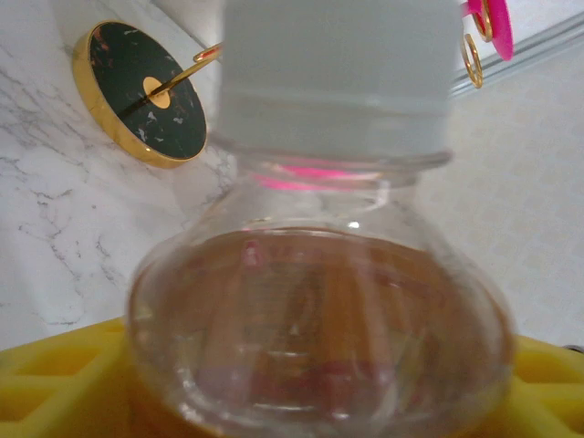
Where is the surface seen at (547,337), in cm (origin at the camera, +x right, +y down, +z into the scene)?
(41.8, 19.5, 57.6)

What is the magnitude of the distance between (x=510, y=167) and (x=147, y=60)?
0.634m

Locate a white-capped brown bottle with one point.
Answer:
(319, 302)

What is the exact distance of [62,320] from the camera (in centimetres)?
23.9

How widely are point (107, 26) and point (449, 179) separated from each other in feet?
2.060

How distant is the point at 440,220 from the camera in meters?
0.703

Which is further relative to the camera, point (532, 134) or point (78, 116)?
point (532, 134)

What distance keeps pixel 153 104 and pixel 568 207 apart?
665mm

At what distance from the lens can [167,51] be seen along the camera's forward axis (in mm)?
451

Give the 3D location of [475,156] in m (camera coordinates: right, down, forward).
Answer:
(0.363, -0.120, 0.696)

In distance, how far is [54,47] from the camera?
30.4cm

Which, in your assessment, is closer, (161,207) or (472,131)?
(161,207)

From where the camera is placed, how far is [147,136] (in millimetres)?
341

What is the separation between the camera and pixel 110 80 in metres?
0.322

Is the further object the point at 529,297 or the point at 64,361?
the point at 529,297

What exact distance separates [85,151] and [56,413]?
29.4cm

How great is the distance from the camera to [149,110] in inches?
13.98

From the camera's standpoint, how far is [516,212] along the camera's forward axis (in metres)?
0.640
